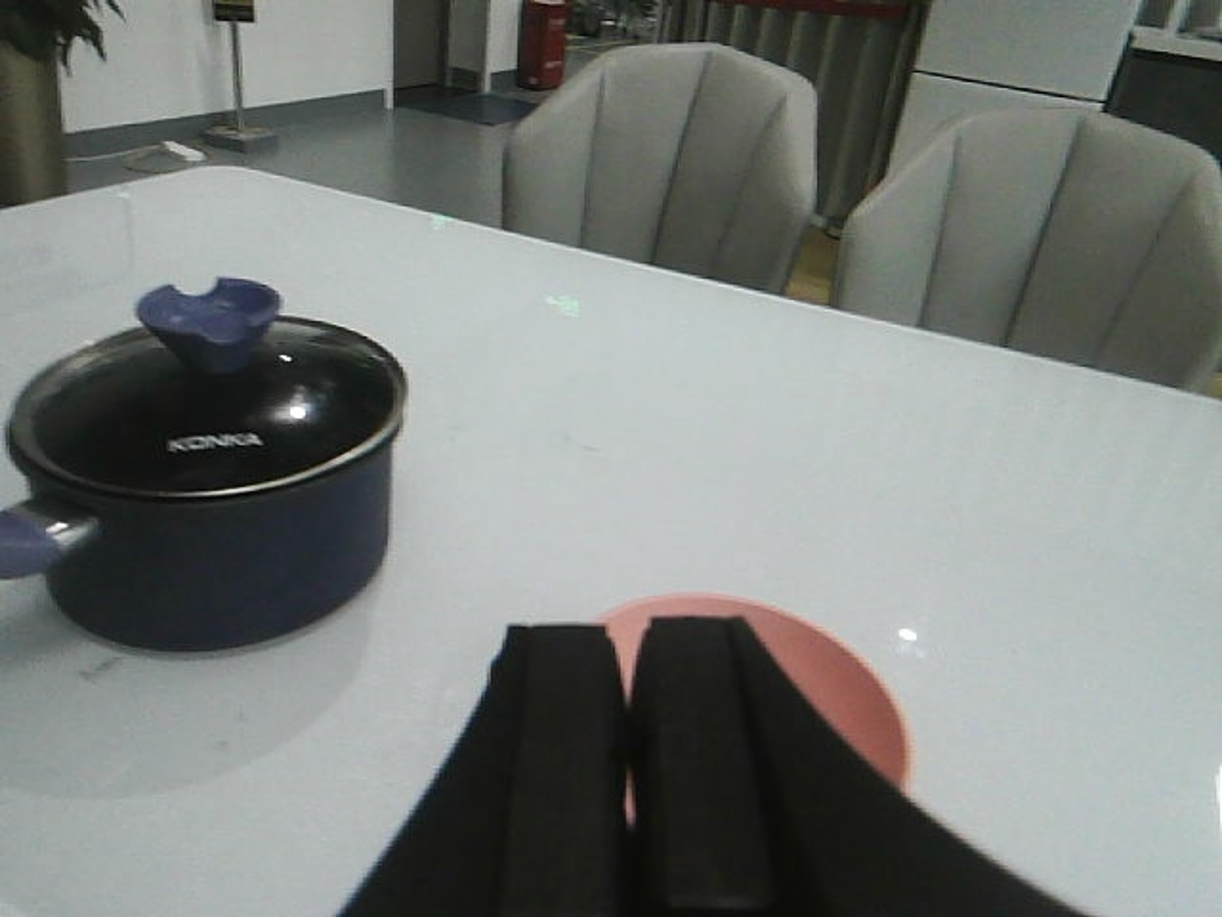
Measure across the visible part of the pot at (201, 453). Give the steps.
Actual size ~ 16.9 cm
Edge pixels: (176, 649), (224, 280)
Size in pixels = sqrt((224 - 176)**2 + (649 - 280)**2) = 372 px
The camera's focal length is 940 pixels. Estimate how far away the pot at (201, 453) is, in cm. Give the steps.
Depth = focal length * actual size / size in pixels = 940 * 16.9 / 372 = 42.7 cm
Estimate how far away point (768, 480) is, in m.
0.621
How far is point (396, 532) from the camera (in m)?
0.526
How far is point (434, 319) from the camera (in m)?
0.801
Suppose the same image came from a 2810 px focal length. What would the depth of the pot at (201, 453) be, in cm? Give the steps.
Depth = focal length * actual size / size in pixels = 2810 * 16.9 / 372 = 127.7 cm
